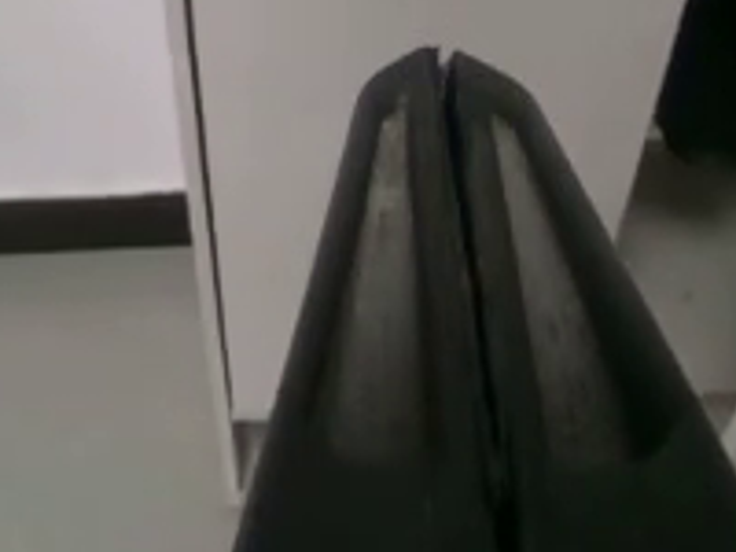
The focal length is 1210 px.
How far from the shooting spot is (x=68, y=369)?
1015 mm

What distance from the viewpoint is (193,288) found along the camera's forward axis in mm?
1062

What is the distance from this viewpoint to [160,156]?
0.99m

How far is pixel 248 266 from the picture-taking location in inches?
27.02

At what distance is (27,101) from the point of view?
939 mm

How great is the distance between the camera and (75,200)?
102.6 centimetres

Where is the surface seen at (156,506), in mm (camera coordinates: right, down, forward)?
(-163, 173, 954)

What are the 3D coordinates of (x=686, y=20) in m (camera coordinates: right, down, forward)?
(0.205, -0.166, 0.771)

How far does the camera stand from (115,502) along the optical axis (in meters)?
0.95

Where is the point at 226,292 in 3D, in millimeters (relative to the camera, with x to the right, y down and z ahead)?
(-81, 8, 700)

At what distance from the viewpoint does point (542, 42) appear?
574 millimetres

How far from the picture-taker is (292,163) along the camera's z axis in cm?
61.9
